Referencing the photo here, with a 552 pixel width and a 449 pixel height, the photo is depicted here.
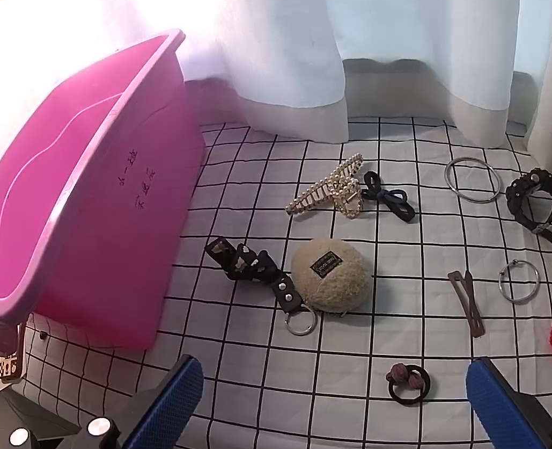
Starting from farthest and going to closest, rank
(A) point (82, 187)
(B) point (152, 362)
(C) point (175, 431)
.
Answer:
1. (B) point (152, 362)
2. (A) point (82, 187)
3. (C) point (175, 431)

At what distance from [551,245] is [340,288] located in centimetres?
25.4

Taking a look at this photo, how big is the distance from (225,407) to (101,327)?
13.6cm

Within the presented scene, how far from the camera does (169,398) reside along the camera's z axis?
0.09m

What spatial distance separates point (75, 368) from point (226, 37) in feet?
1.42

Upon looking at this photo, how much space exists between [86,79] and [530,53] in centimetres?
61.5

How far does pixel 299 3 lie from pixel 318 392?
0.36 meters

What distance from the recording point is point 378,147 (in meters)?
0.40

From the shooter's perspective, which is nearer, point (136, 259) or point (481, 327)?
point (481, 327)

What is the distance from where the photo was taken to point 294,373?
0.903ft

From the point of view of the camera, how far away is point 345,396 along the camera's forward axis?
0.25 m

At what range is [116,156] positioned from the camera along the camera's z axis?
10.18 inches

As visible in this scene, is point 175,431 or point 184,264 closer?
point 175,431

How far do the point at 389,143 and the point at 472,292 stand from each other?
0.730ft

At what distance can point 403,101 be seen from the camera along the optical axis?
0.41 m

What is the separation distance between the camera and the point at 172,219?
0.37 m

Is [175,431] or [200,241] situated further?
[200,241]

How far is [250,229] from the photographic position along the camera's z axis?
0.38 m

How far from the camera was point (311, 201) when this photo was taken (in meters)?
0.37

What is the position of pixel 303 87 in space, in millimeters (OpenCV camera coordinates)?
(26, -157, 352)

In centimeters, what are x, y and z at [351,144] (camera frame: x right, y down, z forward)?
(9.7, -10.7, 41.8)

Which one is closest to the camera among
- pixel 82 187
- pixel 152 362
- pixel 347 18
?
pixel 82 187

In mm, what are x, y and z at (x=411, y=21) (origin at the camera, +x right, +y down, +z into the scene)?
(150, -256, 323)
